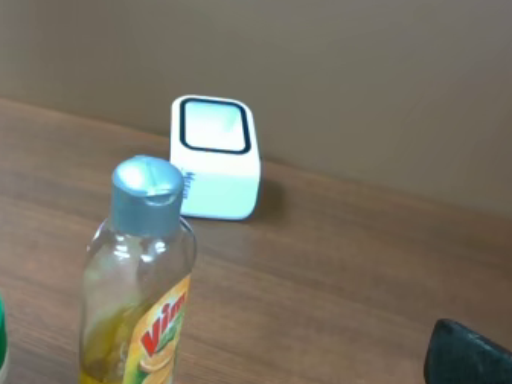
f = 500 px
To center the gripper on the bottle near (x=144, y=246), go left or right?
left
how far is the bottle in front of gripper along the direction its pointing
In centimeters, please. No need to be exact. Number only.
10
